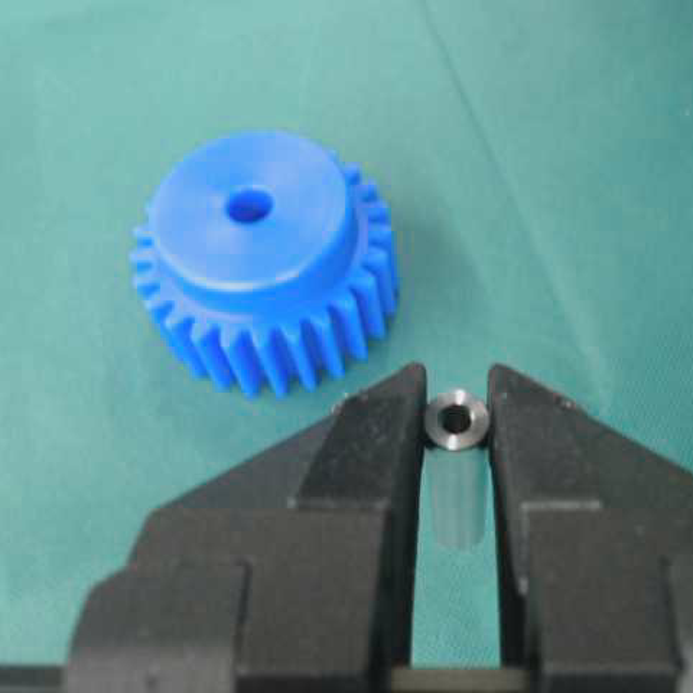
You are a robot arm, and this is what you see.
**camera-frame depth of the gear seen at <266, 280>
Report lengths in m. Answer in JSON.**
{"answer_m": 0.26}

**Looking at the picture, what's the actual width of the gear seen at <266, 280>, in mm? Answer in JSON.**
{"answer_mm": 78}

